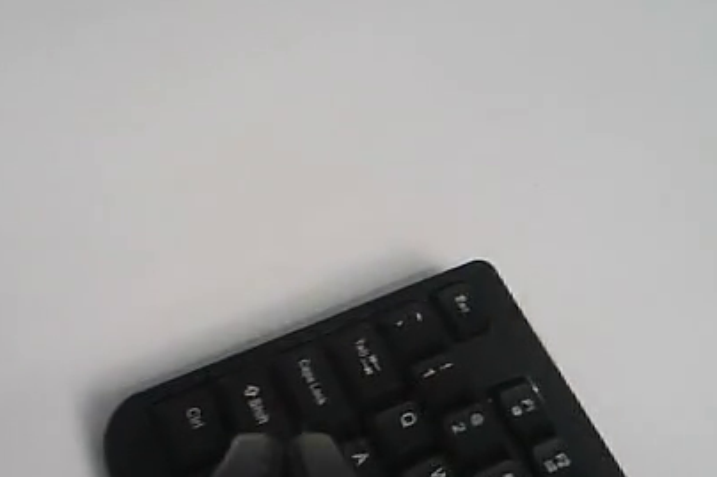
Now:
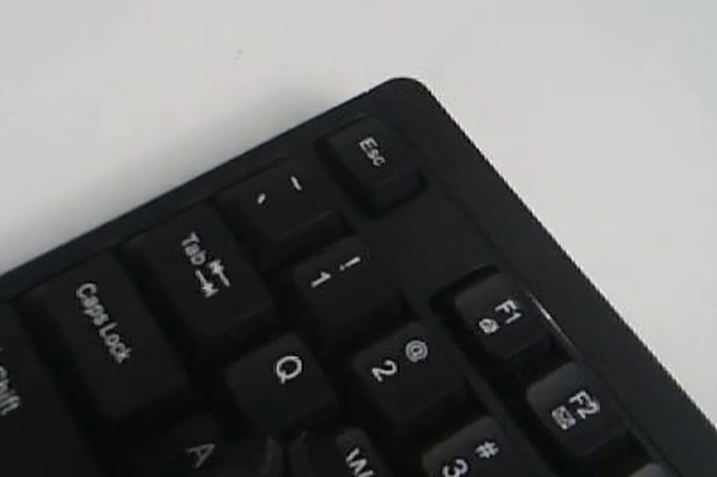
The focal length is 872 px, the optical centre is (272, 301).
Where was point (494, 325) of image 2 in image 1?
[519, 411]
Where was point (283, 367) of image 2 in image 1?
[405, 419]
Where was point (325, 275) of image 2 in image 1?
[431, 371]
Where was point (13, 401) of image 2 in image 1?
[264, 417]
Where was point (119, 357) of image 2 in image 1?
[320, 401]
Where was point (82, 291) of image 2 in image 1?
[301, 363]
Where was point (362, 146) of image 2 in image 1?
[456, 300]
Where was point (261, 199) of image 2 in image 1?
[400, 323]
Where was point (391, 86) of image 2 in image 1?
[474, 264]
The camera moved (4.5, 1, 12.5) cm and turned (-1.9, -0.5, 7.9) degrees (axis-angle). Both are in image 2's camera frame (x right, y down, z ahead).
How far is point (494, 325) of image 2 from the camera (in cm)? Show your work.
Same point in image 1: (519, 411)
Lens distortion: small
Corrected for the turn = (519, 411) rotated by (1.9, 0.5, -7.9) degrees = (537, 347)
Shift in x = 537 - 494 = 43 px
Pixels from centre = 537 - 272 = 265 px
Depth = (focal length × move right - pixels from centre × move ahead) / shift = (872 × 4.5 - 265 × 12.5) / 43 = (3924 - 3312.5) / 43 = 611.5 / 43 = 14.2 cm
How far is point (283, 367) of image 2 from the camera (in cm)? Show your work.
Same point in image 1: (405, 419)
Lens distortion: small
Corrected for the turn = (405, 419) rotated by (1.9, 0.5, -7.9) degrees = (425, 370)
Shift in x = 425 - 283 = 142 px
Pixels from centre = 425 - 272 = 153 px
Depth = (focal length × move right - pixels from centre × move ahead) / shift = (872 × 4.5 - 153 × 12.5) / 142 = (3924 - 1912.5) / 142 = 2011.5 / 142 = 14.2 cm
